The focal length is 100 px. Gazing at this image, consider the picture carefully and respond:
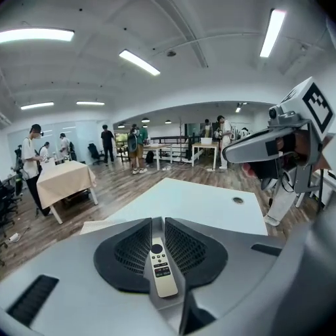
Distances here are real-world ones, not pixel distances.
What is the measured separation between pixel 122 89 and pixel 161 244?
19.306 feet

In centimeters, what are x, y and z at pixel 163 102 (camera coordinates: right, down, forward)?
(-15.8, -256.5, 344.6)

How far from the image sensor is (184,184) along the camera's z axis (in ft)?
2.060

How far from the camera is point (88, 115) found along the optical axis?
12.824 feet

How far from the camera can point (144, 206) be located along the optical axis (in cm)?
43.6

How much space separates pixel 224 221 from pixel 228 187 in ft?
6.507

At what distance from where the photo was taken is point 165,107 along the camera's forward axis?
11.416 ft

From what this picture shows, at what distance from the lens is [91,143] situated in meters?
4.350

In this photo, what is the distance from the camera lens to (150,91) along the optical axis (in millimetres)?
3494

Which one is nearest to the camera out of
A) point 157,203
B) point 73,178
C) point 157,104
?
point 157,203

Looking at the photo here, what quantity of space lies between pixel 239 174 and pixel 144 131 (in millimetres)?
2962

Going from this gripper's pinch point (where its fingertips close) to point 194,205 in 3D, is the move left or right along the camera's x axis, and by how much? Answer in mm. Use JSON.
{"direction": "right", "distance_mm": 123}

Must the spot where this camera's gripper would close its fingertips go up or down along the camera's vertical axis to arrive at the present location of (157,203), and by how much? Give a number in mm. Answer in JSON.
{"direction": "down", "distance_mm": 115}

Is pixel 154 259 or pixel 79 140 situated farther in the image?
pixel 79 140

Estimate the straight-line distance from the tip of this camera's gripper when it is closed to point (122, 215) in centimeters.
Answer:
35.6

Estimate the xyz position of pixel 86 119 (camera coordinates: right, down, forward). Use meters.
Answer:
(-4.138, -2.522, 3.853)

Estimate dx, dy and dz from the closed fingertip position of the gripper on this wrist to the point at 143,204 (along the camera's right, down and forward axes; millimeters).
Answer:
(-116, 123, 337)

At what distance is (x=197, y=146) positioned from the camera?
9.771 feet

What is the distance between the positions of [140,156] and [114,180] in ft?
3.321

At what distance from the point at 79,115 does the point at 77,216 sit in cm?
504.2

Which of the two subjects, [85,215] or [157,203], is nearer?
[157,203]

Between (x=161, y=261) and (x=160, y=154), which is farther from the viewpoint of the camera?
(x=160, y=154)

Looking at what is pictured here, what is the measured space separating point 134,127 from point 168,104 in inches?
72.95

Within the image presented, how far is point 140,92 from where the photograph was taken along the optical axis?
3704 mm

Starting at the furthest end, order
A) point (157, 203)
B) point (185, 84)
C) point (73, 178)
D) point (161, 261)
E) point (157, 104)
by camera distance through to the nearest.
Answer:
point (157, 104) > point (185, 84) > point (73, 178) > point (157, 203) > point (161, 261)

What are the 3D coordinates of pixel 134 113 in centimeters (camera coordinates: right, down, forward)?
(-158.3, -264.4, 424.2)

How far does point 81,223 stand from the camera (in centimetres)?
103.0
